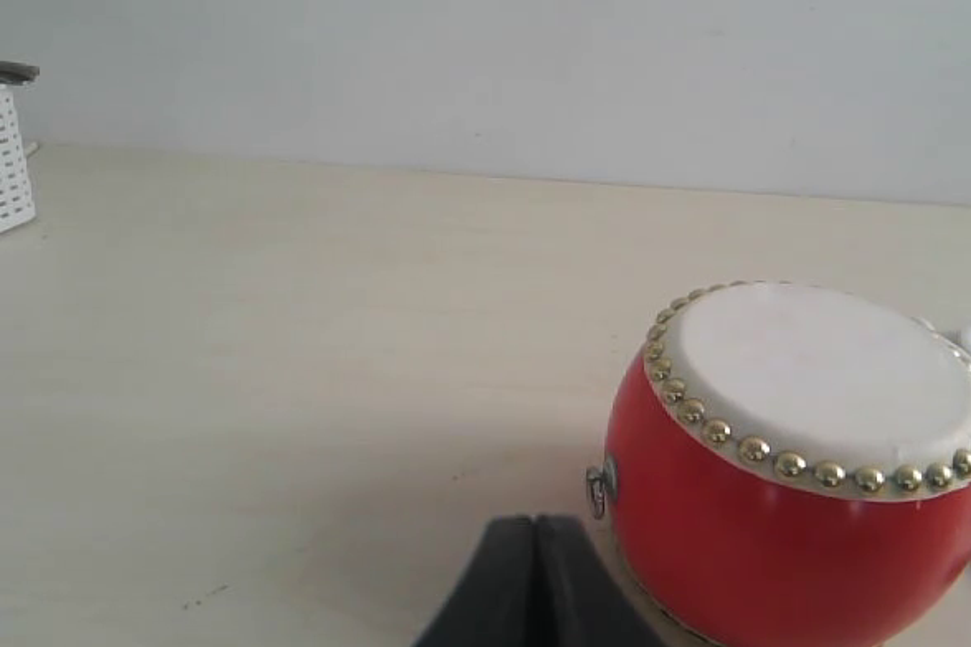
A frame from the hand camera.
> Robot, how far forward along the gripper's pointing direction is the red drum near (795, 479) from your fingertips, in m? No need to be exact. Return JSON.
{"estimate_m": 0.11}
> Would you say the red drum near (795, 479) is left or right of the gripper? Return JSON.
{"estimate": "right"}
